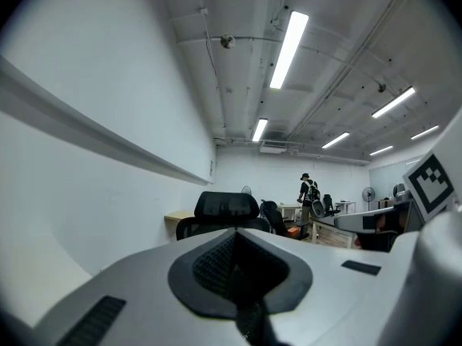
would the headrest be more than 4.4 inches across Yes
From this vantage point, how far off is the headrest? 25.8 inches
